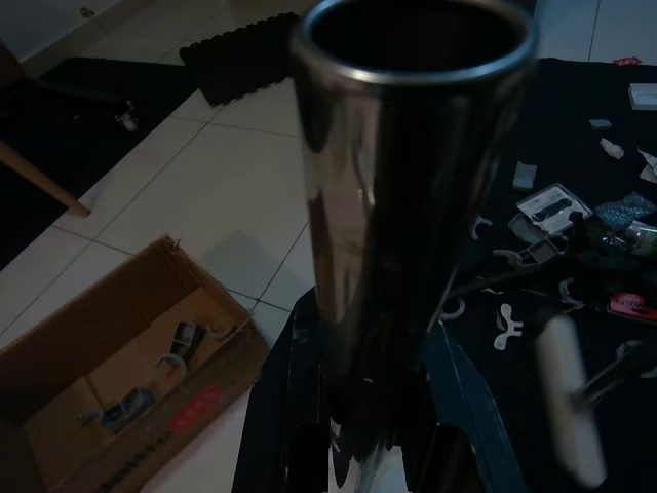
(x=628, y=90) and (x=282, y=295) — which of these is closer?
(x=282, y=295)

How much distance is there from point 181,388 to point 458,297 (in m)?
0.473

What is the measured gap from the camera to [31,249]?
99.5 centimetres

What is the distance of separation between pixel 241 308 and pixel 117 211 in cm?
63.2

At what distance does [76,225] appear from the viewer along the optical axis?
1023 mm

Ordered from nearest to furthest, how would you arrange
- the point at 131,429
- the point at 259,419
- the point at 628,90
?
the point at 259,419 < the point at 131,429 < the point at 628,90

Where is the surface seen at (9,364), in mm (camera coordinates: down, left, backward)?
(183, 526, -654)

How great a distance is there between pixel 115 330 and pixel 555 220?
0.856 metres

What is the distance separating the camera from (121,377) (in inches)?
28.93

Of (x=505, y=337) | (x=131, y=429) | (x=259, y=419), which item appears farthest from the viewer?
(x=505, y=337)

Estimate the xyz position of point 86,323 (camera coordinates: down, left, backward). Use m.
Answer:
(0.126, 0.432, -0.708)

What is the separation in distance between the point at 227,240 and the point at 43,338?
38.3 centimetres

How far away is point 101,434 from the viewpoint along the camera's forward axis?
0.675 metres

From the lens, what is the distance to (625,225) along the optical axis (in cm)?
73.8

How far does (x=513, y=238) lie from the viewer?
0.774 meters

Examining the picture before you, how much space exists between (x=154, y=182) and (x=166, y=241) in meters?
0.434

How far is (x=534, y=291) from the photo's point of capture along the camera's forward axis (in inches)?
27.69

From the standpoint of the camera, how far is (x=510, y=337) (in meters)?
0.660

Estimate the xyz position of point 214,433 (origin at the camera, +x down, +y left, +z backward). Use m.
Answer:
(0.297, 0.192, -0.658)

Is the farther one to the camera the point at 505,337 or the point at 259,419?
the point at 505,337

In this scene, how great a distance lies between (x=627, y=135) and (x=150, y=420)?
1072mm

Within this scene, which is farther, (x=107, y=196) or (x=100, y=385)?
(x=107, y=196)

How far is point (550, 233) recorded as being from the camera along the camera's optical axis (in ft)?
2.460
